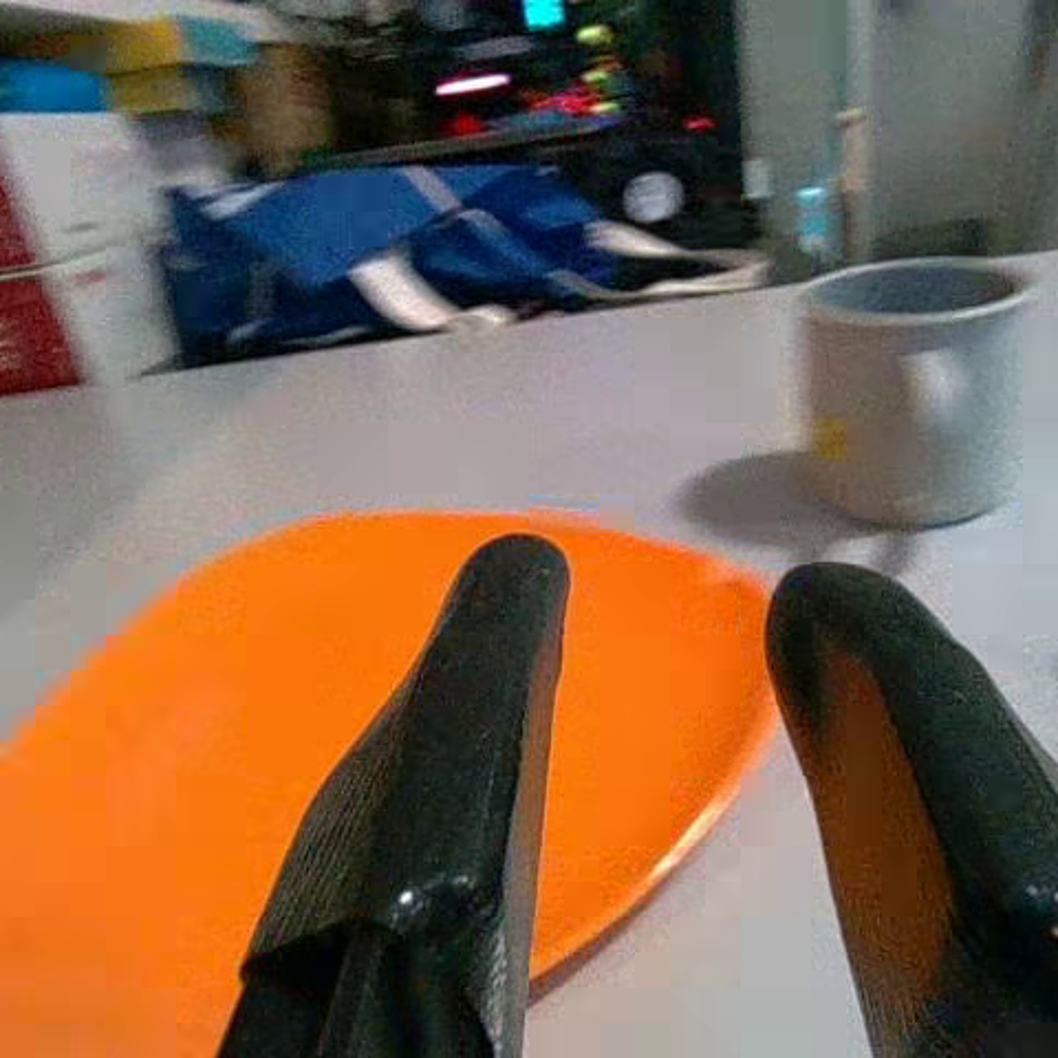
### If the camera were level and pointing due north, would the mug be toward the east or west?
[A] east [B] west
[A] east

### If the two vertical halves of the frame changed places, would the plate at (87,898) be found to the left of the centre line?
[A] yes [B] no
[B] no

